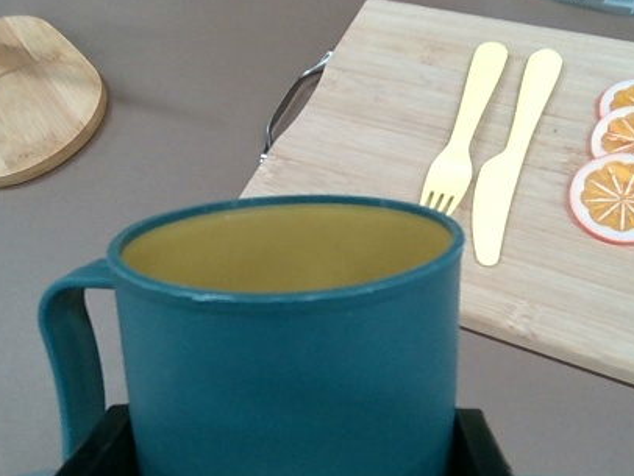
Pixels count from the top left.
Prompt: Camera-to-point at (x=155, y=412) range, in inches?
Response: roughly 4.4 inches

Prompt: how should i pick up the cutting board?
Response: by its metal handle, keeping it level

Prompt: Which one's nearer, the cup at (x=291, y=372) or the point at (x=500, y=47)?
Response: the cup at (x=291, y=372)

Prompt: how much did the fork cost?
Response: can't tell from the photo

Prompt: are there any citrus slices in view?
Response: yes, there are some orange slices on the right.

